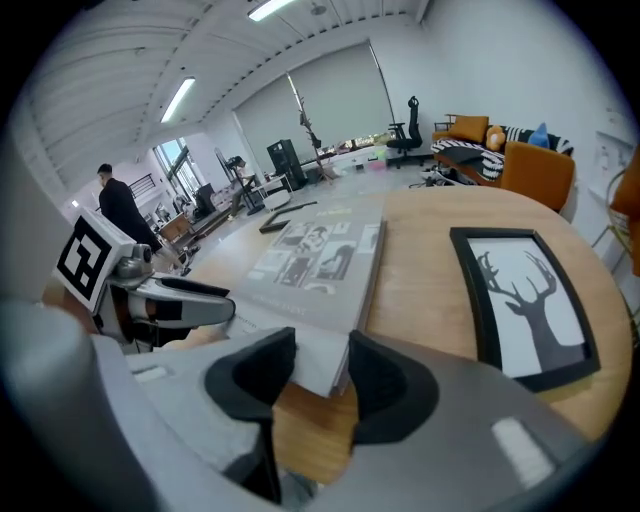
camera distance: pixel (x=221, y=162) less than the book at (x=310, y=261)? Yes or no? No.
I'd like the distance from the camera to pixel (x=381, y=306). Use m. 0.15
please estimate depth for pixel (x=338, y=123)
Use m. 2.55
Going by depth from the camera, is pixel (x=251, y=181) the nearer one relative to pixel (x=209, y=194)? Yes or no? Yes.
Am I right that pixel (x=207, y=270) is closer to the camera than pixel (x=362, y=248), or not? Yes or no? No.
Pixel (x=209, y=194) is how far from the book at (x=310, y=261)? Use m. 5.54
